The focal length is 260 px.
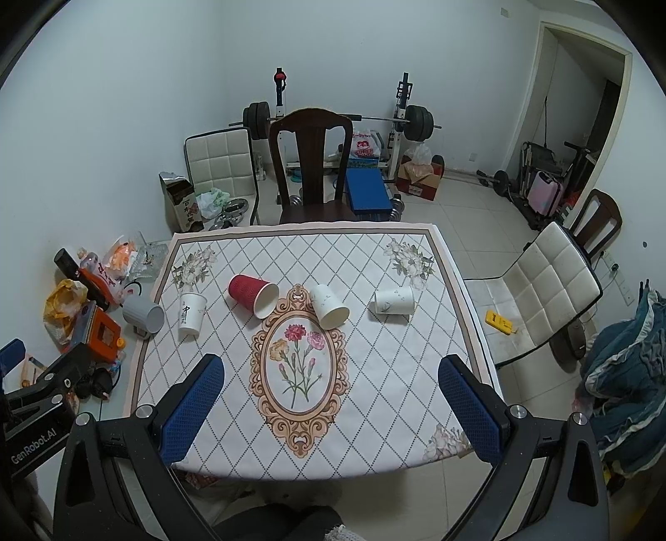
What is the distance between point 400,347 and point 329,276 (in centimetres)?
26.8

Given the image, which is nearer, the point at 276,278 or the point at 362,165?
the point at 276,278

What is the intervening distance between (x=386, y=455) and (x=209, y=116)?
84.35 inches

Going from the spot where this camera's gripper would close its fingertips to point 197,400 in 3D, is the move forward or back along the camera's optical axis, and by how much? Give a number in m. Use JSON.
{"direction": "back", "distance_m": 0.045}

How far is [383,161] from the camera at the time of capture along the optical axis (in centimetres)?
222.1

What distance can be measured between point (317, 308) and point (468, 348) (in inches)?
15.51

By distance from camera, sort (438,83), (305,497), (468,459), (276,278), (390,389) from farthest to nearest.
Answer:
(438,83) > (468,459) > (305,497) > (276,278) > (390,389)

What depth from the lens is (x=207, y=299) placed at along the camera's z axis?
63.9 centimetres

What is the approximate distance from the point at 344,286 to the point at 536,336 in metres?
0.927

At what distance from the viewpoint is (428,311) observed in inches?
24.99

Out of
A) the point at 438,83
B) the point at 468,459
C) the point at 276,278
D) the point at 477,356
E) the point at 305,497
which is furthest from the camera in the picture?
the point at 438,83

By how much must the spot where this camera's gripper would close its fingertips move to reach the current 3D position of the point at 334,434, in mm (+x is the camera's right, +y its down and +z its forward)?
(6, 270, 326)

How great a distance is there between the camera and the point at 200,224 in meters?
1.227

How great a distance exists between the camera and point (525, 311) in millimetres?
932

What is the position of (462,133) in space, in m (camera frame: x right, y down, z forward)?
(1.395, -1.586, 2.133)

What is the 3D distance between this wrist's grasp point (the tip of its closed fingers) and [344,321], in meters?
0.478

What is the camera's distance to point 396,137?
1981 mm

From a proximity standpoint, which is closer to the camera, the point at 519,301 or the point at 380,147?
the point at 519,301

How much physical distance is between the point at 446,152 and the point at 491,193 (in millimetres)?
721

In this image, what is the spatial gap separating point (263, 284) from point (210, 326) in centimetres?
18.5

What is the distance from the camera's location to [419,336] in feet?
1.938

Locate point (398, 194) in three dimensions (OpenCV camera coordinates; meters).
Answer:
(0.609, -0.796, 2.154)

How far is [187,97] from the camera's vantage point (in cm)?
108.2

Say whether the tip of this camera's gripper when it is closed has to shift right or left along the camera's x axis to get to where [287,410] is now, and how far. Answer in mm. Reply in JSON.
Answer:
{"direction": "left", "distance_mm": 91}

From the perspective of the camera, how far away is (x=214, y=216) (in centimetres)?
128.2

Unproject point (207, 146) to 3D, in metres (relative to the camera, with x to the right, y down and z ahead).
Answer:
(-0.715, -0.789, 1.205)

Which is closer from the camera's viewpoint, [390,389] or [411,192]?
[390,389]
